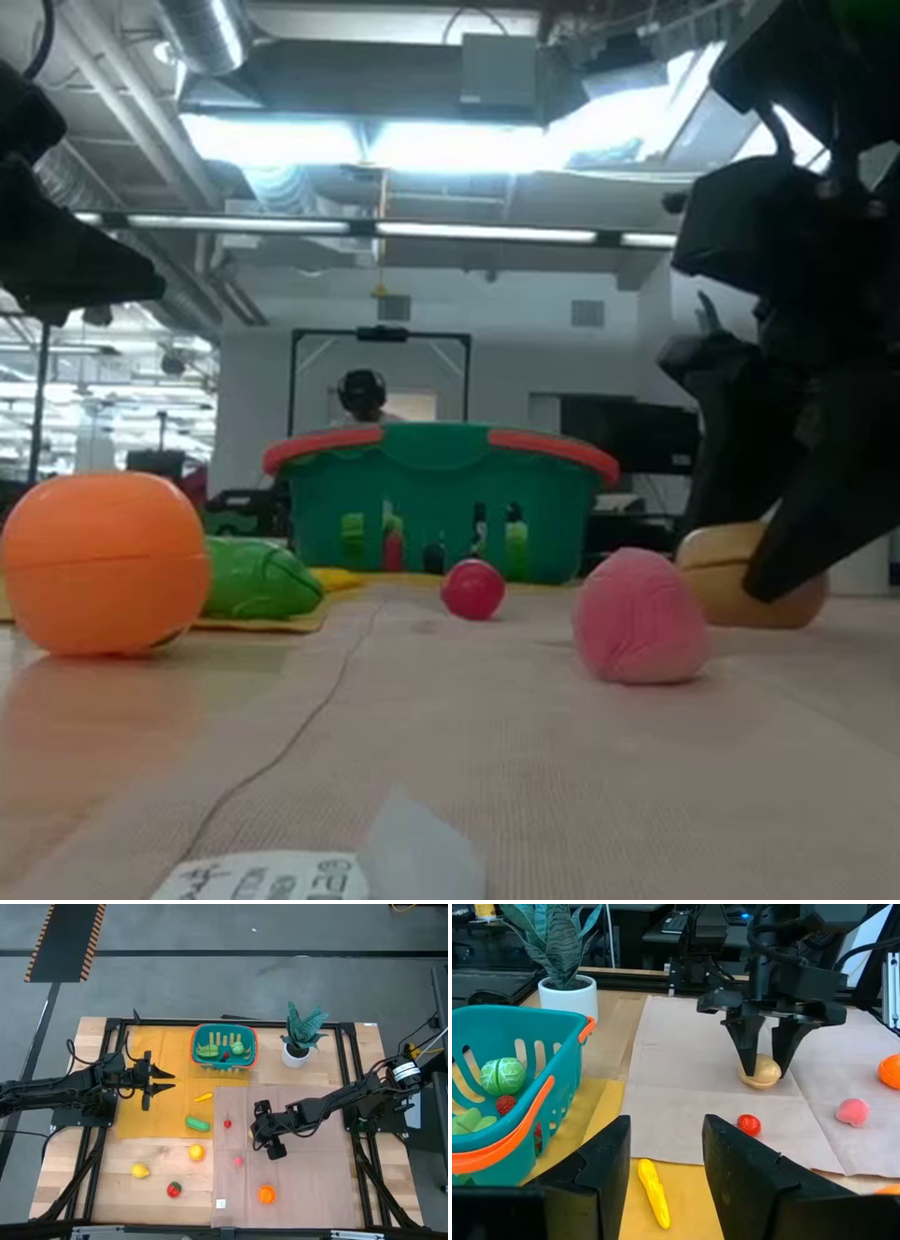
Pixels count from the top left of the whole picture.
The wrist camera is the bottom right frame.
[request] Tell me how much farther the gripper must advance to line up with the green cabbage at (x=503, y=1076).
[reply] 23.1 cm.
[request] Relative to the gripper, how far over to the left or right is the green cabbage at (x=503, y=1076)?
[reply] 16.5 cm to the left.
